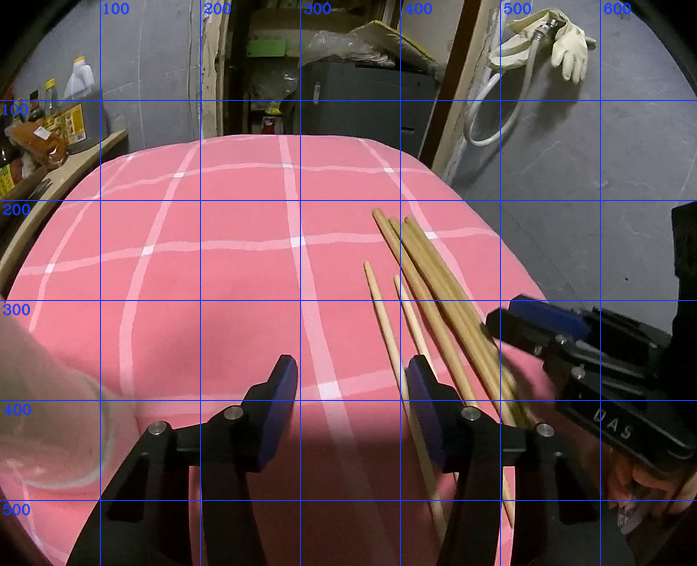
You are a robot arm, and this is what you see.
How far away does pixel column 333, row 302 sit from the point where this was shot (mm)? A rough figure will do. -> Roughly 152 millimetres.
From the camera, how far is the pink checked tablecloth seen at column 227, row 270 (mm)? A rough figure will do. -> Roughly 150 millimetres.
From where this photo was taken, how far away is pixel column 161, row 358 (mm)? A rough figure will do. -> Roughly 108 millimetres.
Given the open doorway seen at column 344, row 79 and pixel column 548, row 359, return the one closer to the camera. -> Pixel column 548, row 359.
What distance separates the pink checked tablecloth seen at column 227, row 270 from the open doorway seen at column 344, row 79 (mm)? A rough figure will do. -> Roughly 995 millimetres.
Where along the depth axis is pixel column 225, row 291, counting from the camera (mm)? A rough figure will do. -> Roughly 141 millimetres.
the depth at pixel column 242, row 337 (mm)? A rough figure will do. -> Roughly 127 millimetres.
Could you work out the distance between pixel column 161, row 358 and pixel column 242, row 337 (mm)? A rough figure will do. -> Roughly 46 millimetres.
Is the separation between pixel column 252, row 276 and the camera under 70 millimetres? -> No.
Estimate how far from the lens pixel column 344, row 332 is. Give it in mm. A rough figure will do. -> Roughly 141 millimetres.
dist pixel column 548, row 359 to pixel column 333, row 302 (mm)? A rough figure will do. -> Roughly 121 millimetres.
